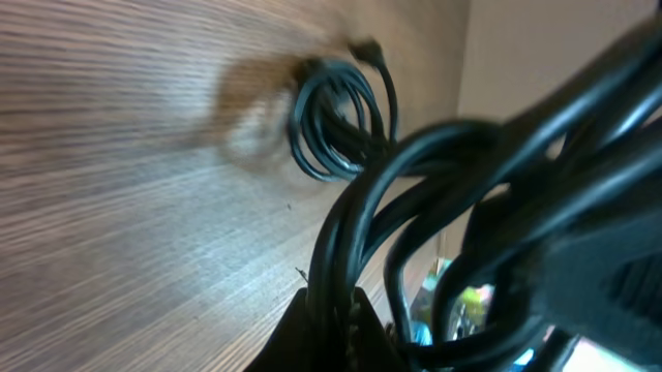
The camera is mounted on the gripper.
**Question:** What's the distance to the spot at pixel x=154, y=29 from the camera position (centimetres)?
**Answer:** 13.0cm.

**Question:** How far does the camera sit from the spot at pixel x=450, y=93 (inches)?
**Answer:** 25.7in.

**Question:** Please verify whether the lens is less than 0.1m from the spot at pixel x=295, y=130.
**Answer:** No.

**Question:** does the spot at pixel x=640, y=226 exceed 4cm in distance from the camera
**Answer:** Yes.

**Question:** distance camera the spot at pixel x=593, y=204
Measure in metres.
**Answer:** 0.068m.

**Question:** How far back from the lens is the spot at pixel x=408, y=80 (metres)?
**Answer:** 0.411m.

